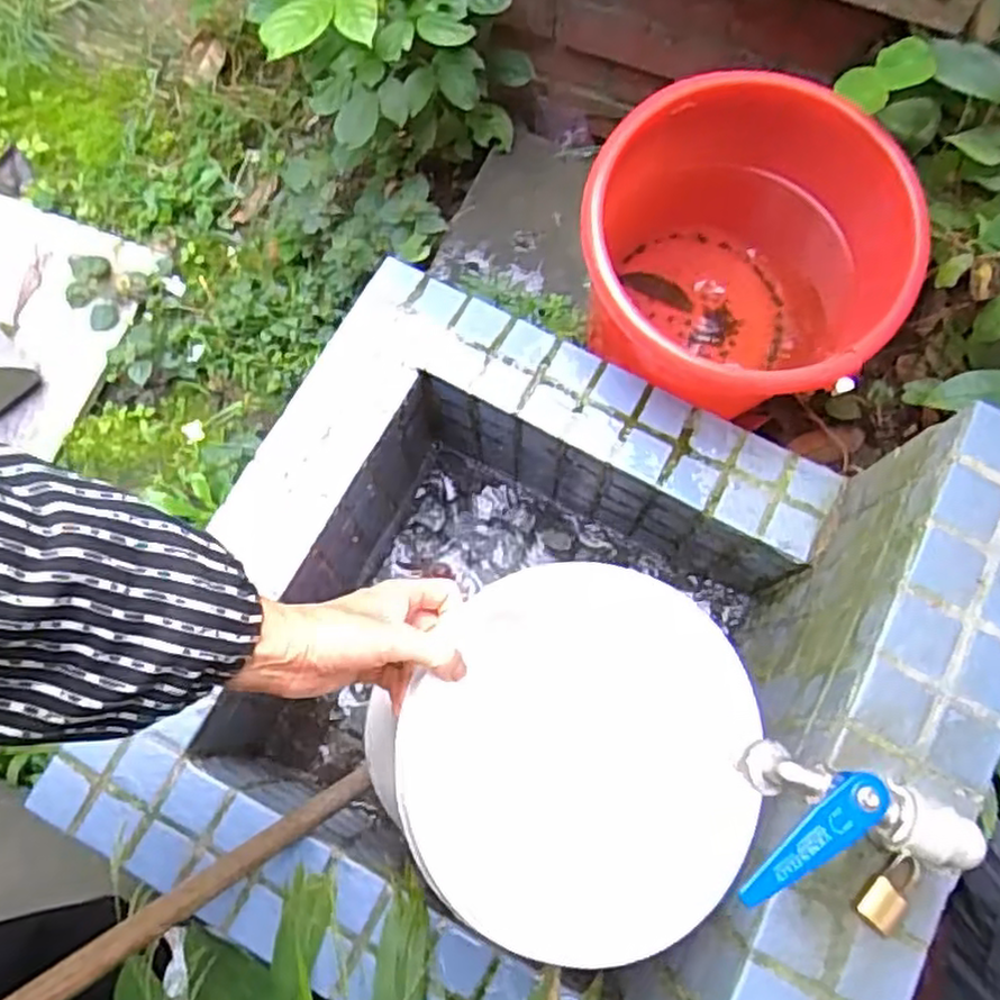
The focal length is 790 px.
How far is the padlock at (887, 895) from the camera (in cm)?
46.5
